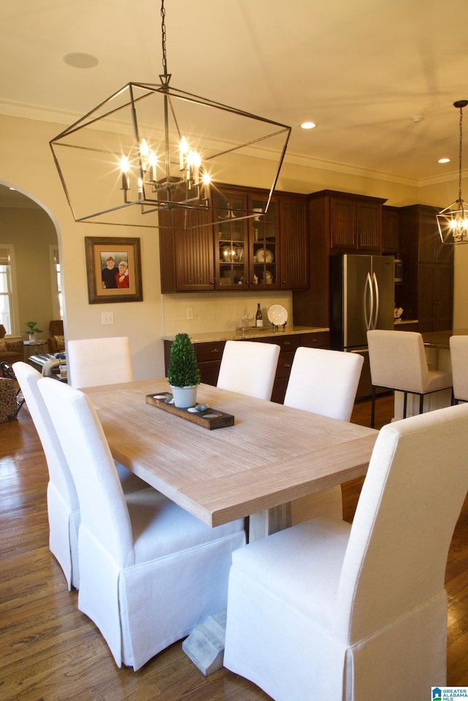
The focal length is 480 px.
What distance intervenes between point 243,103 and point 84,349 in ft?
7.79

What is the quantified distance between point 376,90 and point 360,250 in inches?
86.1

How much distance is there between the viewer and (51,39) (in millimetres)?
2836

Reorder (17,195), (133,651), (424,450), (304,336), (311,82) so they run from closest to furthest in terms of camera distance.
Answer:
(424,450) → (133,651) → (311,82) → (304,336) → (17,195)

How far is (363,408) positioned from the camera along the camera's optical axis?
525 centimetres

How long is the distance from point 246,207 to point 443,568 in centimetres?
407

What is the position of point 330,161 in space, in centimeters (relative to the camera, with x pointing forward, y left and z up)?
(583, -116, 228)

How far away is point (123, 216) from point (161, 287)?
74cm

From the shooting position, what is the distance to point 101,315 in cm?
432

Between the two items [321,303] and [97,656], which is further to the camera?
[321,303]

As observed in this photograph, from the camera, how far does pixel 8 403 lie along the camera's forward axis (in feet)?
16.7

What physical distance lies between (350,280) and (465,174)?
2.65 meters

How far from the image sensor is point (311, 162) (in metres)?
5.70

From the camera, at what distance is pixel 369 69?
11.0 feet

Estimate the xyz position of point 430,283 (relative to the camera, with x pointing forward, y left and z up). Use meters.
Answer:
(6.57, -2.67, 0.91)

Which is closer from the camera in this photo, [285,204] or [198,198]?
[198,198]

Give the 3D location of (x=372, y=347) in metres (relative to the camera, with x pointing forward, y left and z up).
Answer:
(3.98, -1.14, 0.02)

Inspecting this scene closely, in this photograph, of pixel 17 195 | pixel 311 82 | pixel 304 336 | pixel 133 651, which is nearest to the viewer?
pixel 133 651

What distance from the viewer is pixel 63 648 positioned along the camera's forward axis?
5.85 ft

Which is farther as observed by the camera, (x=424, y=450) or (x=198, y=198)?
(x=198, y=198)

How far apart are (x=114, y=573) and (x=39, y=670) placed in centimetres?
46

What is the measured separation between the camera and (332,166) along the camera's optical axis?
5.92 m

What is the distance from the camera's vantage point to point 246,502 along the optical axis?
4.33 feet
